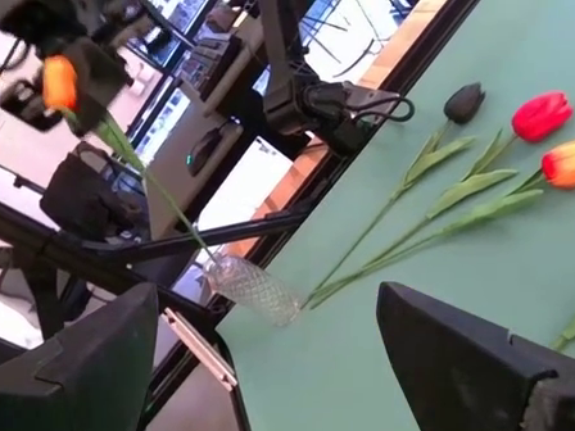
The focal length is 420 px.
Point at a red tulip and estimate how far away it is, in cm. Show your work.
Position in the image: (542, 114)
Opposite edges: (531, 100), (551, 131)
Span in pixels = sqrt((551 - 531)**2 + (131 - 100)**2) = 37 px
Actual span ~ 3.4 cm
Depth = focal length * actual span / span in pixels = 420 * 3.4 / 37 = 38.6 cm
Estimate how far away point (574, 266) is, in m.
0.313
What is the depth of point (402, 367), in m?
0.094
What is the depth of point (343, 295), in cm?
49.6
